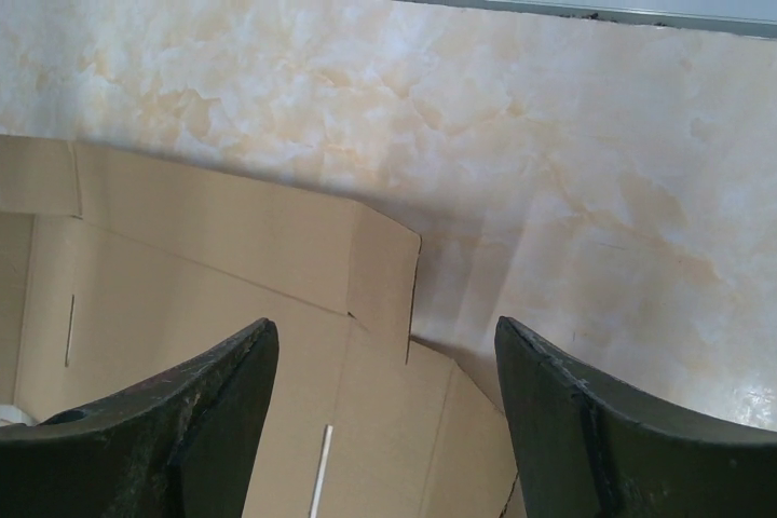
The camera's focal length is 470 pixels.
Is the box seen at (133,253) inside 110 mm of the manipulator's finger tips?
1) No 2) Yes
Answer:
1) No
